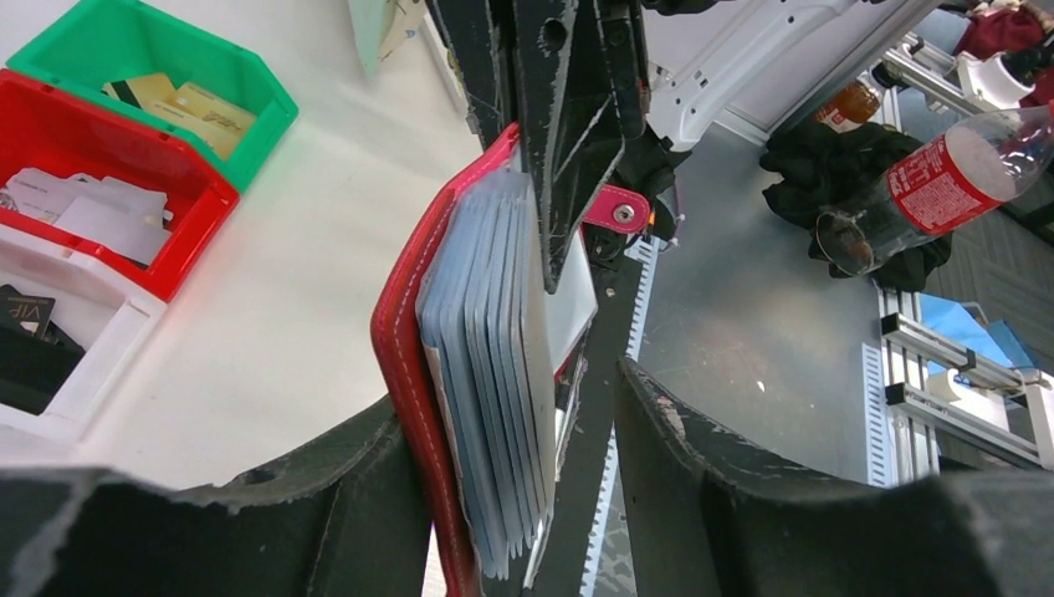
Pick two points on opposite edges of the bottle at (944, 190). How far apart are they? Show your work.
Physical span ≈ 10.3 cm
Opposite edges: (922, 147), (962, 224)
Span in pixels = sqrt((962 - 922)^2 + (224 - 147)^2) = 87 px
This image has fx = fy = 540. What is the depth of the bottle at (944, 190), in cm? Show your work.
Depth = focal length * physical span / span in pixels = 540 * 10.3 / 87 = 63.9 cm
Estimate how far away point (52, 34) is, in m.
0.444
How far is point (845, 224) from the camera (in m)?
0.766
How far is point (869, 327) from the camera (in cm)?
77.7
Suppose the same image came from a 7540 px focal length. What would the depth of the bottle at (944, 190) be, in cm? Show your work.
Depth = focal length * physical span / span in pixels = 7540 * 10.3 / 87 = 892.7 cm
